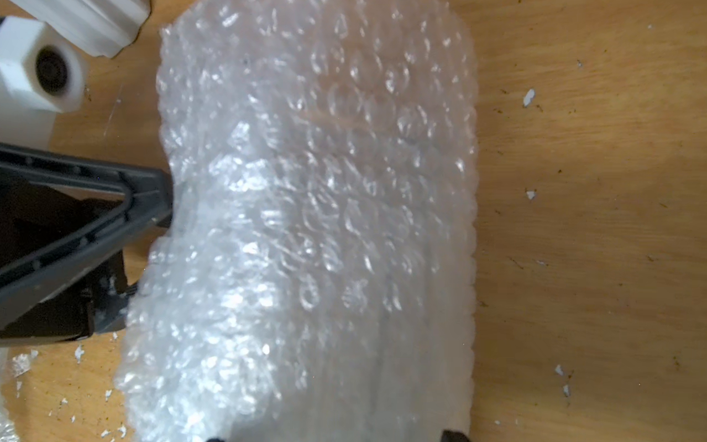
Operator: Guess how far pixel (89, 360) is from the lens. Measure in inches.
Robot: 9.3in
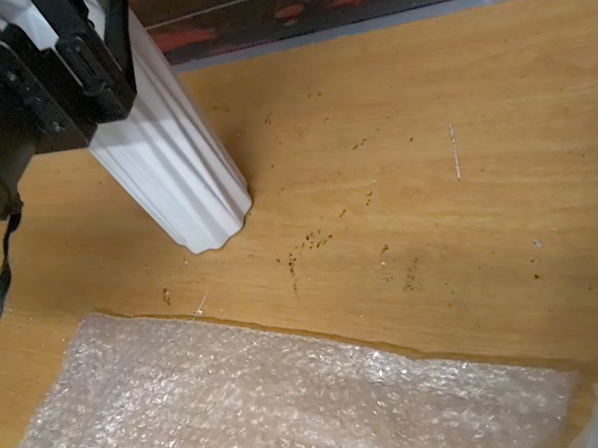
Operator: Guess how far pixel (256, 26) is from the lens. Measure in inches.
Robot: 22.5in
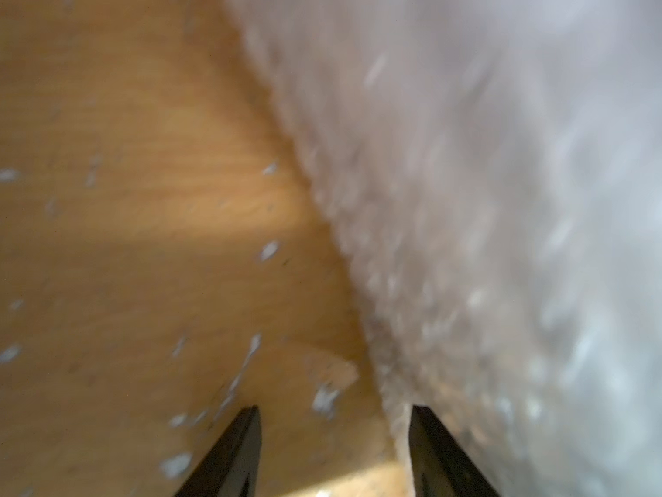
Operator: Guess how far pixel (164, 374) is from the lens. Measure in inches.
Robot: 3.5in
